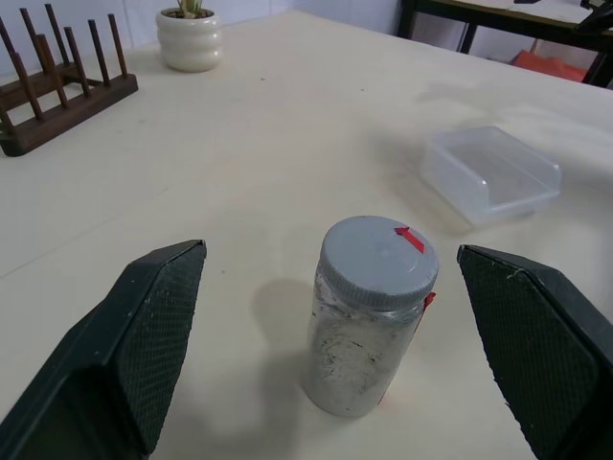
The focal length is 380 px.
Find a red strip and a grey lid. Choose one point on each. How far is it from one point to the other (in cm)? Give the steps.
Red strip: pixel (405, 232), depth ≈ 16.7 cm
Grey lid: pixel (374, 267), depth ≈ 15.1 cm
Gap across the image ≈ 2.2 cm
Depth gap = 16.7 - 15.1 = 1.6 cm
Total distance = sqrt(gap across the image^2 + depth gap^2) = sqrt(2.2^2 + 1.6^2) = 2.7 cm
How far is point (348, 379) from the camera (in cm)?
18.2
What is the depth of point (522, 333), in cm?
7.4
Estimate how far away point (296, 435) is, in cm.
20.1
